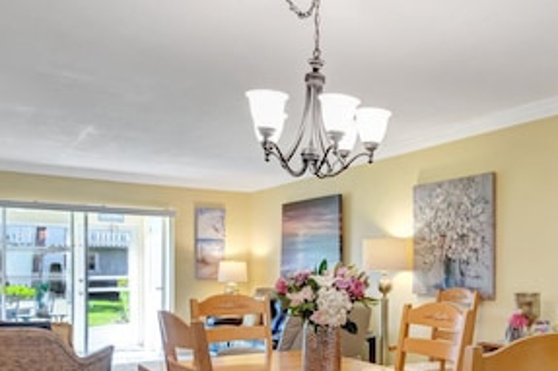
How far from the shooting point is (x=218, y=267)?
317 inches

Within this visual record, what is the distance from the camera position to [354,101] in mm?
2429

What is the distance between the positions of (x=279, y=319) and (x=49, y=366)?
2610 mm

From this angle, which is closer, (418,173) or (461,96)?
(461,96)

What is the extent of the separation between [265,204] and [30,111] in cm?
368

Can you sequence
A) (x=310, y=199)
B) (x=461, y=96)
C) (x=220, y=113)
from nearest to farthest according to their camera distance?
(x=461, y=96)
(x=220, y=113)
(x=310, y=199)

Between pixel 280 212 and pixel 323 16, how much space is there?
485cm

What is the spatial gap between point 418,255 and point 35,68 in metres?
3.03

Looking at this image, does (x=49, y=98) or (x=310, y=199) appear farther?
(x=310, y=199)

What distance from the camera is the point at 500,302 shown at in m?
3.93

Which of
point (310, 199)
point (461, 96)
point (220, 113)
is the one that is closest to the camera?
point (461, 96)

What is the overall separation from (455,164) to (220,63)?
211 centimetres

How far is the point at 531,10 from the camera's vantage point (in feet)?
8.16

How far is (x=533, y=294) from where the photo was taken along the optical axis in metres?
3.58

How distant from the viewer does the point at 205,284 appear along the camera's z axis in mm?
8097

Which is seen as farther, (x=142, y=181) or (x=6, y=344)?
(x=142, y=181)

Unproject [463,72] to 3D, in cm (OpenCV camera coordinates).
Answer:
(110, -66, 331)

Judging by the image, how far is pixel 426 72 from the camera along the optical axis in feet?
11.0

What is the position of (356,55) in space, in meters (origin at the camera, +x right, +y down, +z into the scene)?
(0.44, -0.70, 3.17)

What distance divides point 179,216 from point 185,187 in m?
0.40

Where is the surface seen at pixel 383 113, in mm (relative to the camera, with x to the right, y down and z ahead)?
(470, -308, 2500)

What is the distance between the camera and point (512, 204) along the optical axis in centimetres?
393

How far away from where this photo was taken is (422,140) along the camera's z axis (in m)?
4.88
